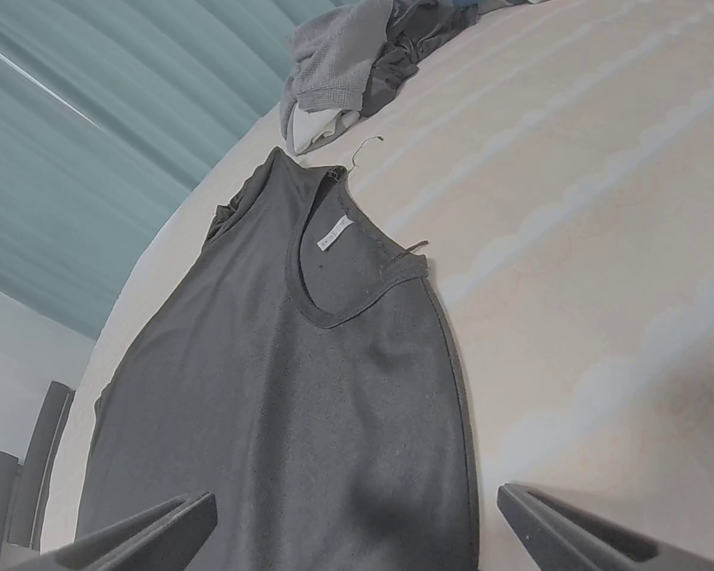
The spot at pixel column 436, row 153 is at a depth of 0.224m.
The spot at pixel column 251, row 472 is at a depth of 0.144m.
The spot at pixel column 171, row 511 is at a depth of 0.064m.
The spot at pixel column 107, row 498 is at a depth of 0.260m.
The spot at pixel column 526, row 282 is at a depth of 0.123m.
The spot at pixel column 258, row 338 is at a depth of 0.223m.
